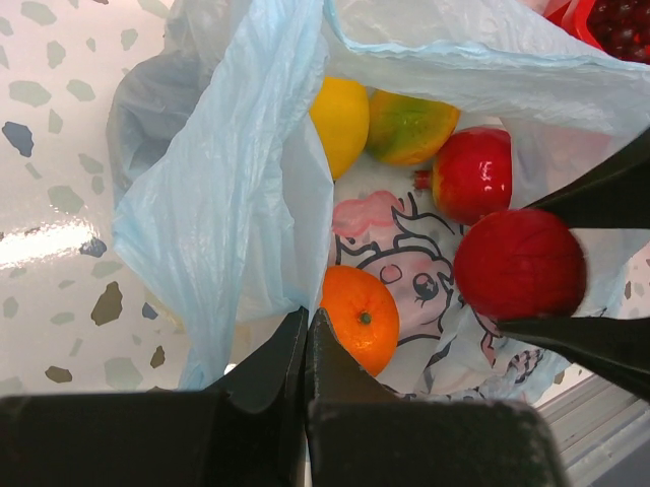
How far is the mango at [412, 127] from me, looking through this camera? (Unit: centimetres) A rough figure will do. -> Roughly 27 centimetres
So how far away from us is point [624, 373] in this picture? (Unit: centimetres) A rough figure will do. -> Roughly 17 centimetres
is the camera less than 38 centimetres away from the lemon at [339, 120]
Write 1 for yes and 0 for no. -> 1
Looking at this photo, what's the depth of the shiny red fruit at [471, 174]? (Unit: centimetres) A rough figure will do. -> Roughly 28 centimetres
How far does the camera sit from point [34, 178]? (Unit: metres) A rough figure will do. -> Roughly 0.23 metres
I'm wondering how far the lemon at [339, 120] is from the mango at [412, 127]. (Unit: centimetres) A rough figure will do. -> Roughly 6 centimetres
